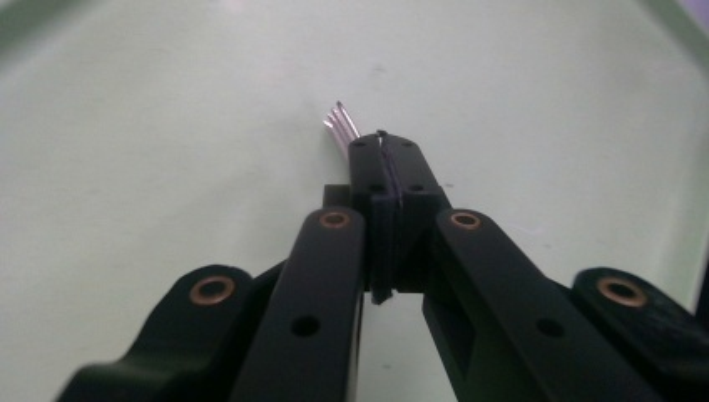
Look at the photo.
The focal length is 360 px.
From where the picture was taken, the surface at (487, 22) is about 171 mm away.
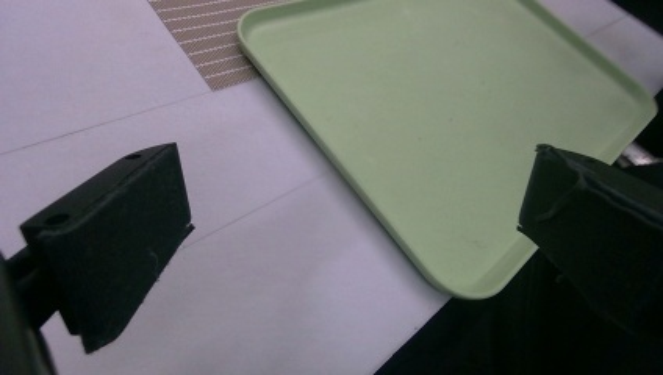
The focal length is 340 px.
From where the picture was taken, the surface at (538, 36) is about 399 mm away.
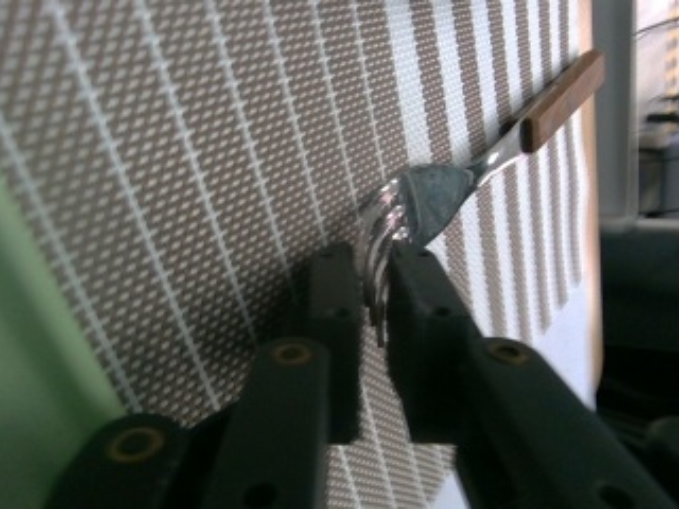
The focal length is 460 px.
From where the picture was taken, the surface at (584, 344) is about 252 mm away.
